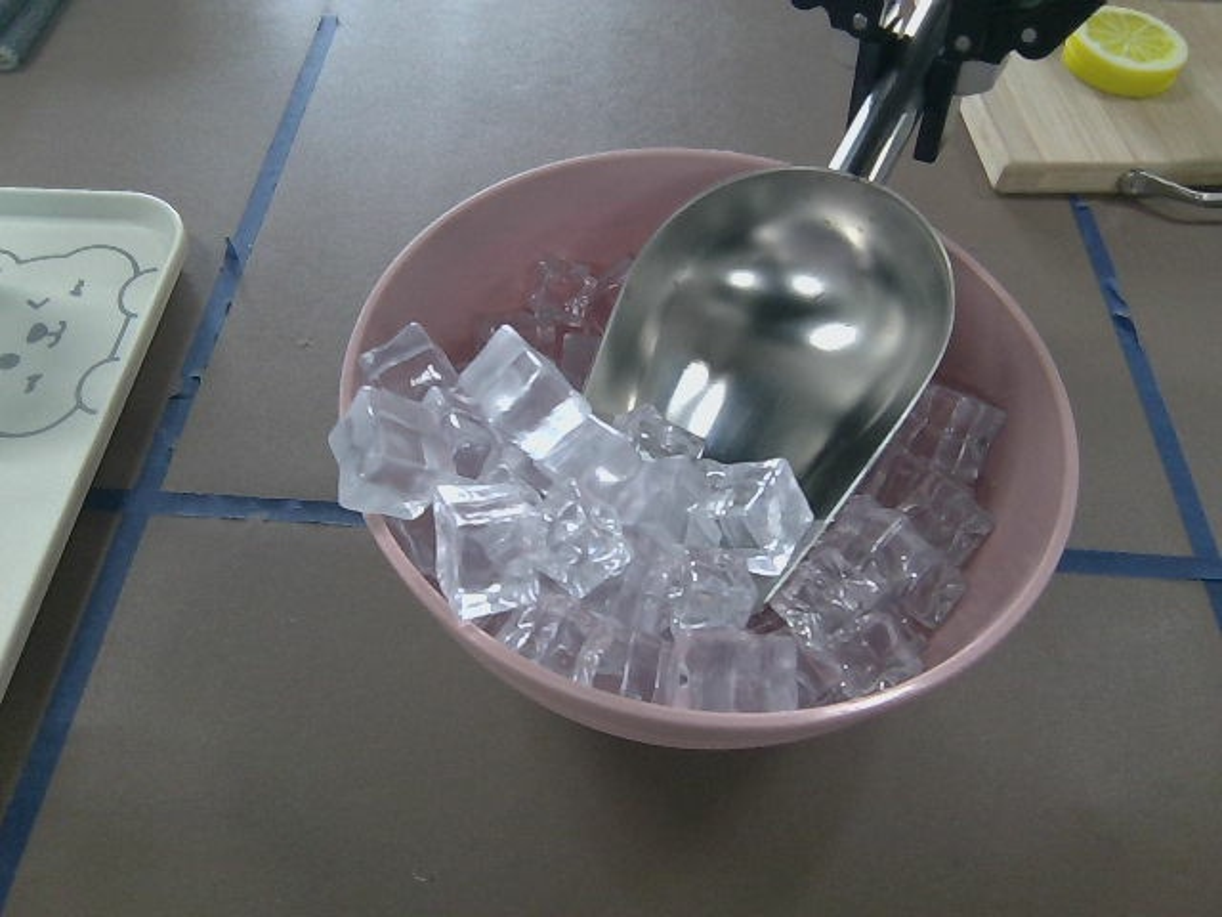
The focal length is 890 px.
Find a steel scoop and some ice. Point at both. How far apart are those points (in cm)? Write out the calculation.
Steel scoop: pixel (783, 319), depth ≈ 25.1 cm
Ice: pixel (715, 669), depth ≈ 22.9 cm
Gap across the image ≈ 9.6 cm
Depth gap = 25.1 − 22.9 = 2.2 cm
Total distance = √(gap across the image² + depth gap²) = √(9.6² + 2.2²) = 9.8 cm
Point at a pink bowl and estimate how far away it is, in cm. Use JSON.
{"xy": [592, 209], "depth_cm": 30.4}
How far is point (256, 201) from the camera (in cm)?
41.9
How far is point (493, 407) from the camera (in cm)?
26.0
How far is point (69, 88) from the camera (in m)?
0.462
